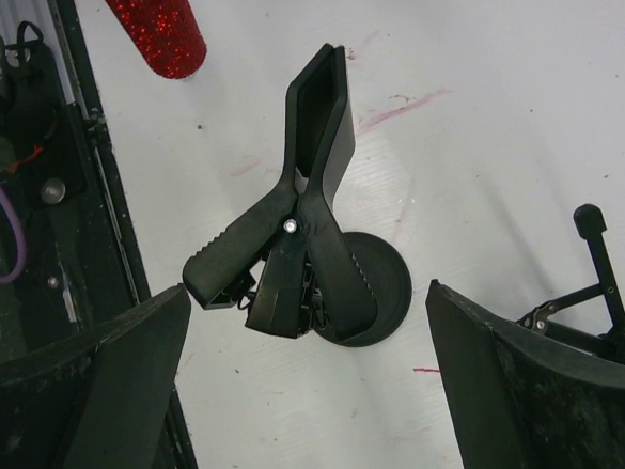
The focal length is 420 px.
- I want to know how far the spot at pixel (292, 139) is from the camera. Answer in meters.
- 0.113 meters
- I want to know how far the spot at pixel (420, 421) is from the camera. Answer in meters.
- 0.379 meters
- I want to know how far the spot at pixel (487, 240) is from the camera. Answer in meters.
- 0.395 meters
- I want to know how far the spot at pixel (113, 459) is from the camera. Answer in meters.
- 0.096 meters
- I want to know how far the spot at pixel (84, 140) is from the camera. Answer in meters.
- 0.485 meters
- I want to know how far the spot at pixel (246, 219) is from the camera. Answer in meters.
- 0.111 meters
